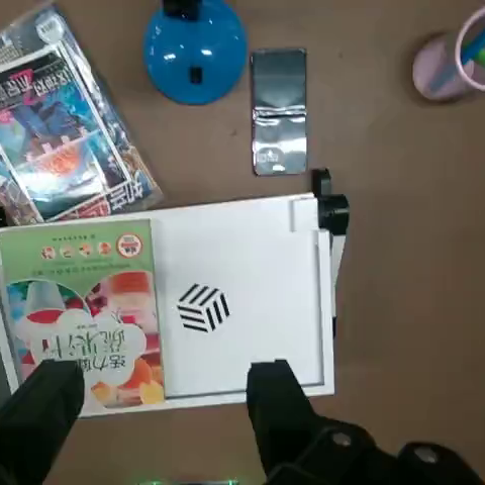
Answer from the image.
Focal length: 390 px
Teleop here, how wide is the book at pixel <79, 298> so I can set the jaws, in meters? I'd say 0.190 meters.
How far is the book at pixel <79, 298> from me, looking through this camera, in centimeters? It's roughly 47.4 centimeters from the lens.
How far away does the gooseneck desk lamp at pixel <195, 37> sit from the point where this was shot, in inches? Looks like 20.2 inches.
